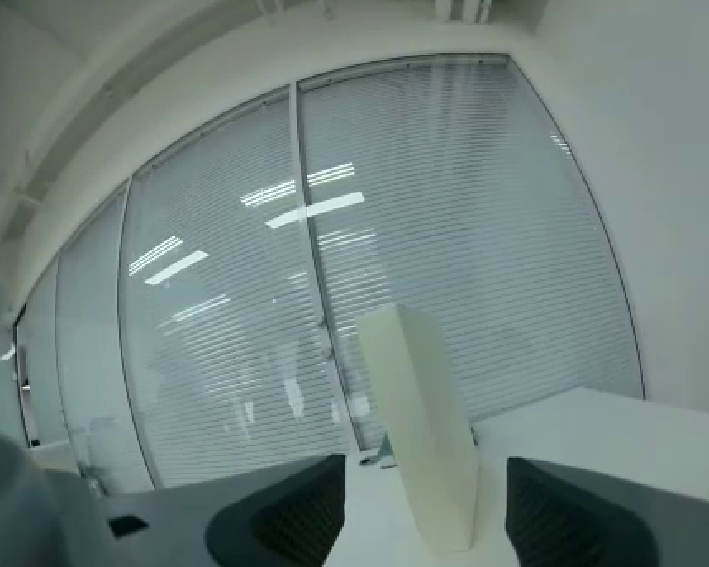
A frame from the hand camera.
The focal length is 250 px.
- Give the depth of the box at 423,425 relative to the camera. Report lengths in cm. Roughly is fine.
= 23
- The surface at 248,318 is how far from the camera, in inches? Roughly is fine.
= 36
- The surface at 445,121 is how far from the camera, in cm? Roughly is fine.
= 94
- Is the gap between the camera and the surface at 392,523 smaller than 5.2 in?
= No.
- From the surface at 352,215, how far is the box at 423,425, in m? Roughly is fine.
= 0.79
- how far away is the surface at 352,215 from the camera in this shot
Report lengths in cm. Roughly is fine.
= 91
